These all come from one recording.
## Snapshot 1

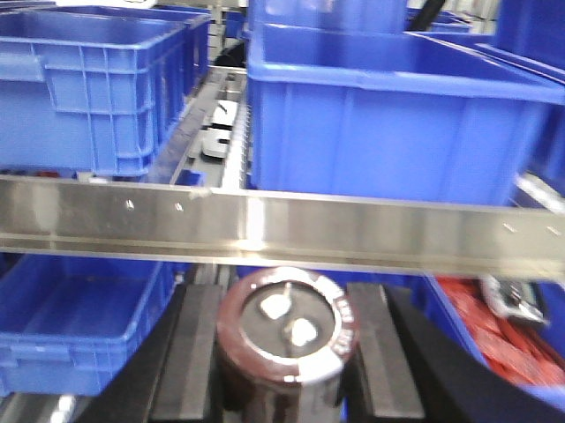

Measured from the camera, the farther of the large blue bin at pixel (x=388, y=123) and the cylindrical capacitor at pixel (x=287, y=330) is the large blue bin.
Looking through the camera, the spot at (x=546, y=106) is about 51.5 cm away.
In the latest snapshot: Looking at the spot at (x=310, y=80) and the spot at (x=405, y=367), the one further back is the spot at (x=310, y=80).
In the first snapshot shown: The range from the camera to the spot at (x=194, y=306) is 10.2 cm.
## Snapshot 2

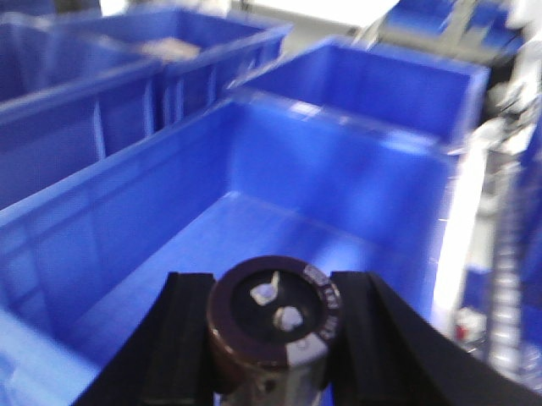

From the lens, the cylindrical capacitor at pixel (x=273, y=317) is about 9.2 cm away.
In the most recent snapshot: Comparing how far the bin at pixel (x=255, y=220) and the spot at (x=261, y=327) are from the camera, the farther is the bin at pixel (x=255, y=220).
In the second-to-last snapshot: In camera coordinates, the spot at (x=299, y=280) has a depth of 10.4 cm.
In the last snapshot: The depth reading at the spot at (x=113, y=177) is 39.5 cm.
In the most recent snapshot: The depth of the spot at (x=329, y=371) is 9.2 cm.
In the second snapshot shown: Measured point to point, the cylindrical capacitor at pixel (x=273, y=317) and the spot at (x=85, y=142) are 50.3 cm apart.
